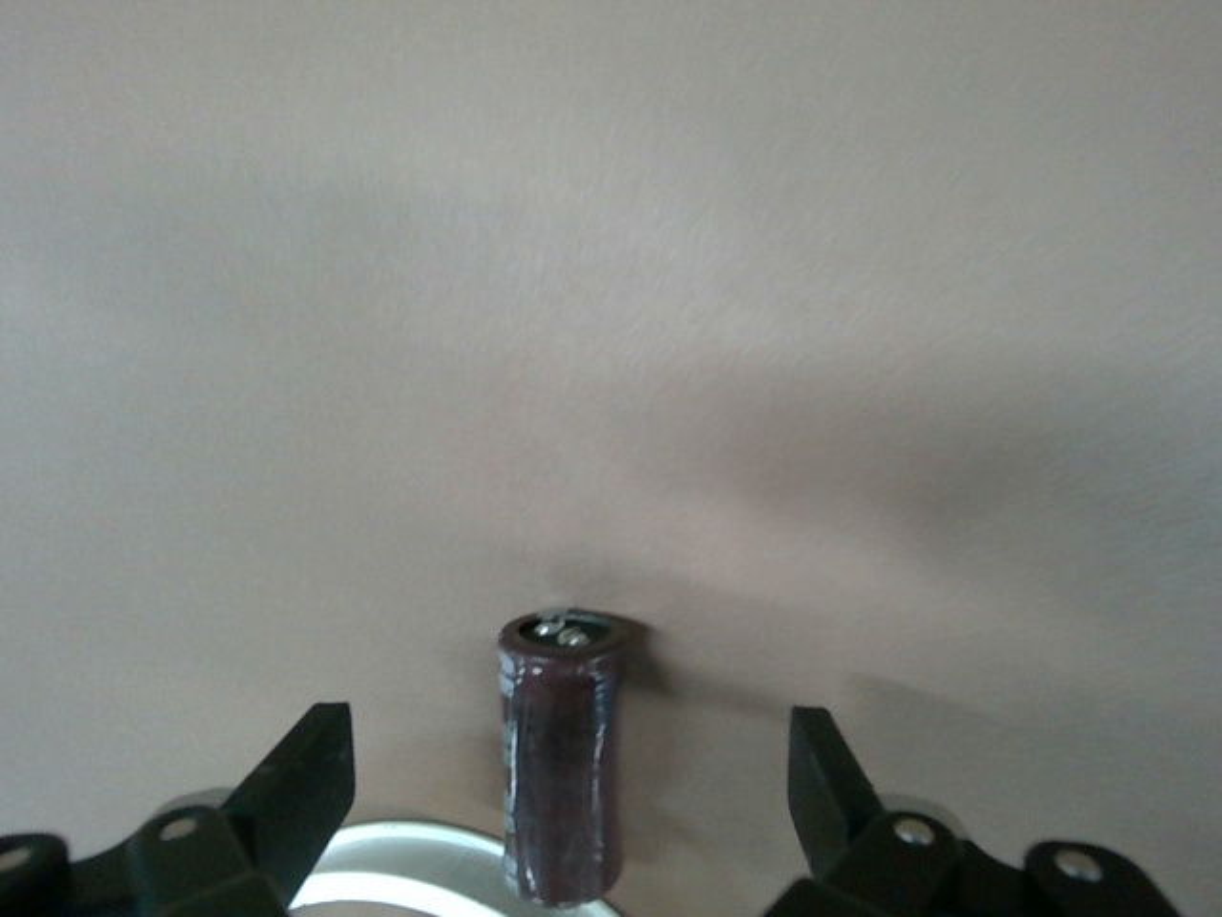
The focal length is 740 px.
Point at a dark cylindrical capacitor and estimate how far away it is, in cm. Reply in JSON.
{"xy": [562, 658], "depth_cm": 16.0}
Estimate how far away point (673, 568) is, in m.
0.175
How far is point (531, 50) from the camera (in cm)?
16.5
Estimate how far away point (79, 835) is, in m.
0.244
